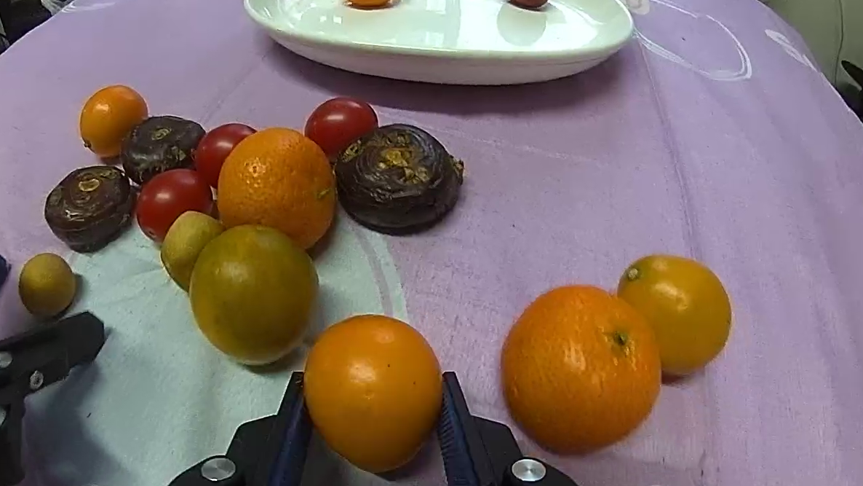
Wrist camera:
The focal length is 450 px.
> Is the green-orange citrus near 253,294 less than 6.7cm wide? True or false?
True.
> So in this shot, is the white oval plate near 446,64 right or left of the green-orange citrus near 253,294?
right
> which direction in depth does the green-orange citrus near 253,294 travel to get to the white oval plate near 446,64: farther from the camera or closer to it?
farther
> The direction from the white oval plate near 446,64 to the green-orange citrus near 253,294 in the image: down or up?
down
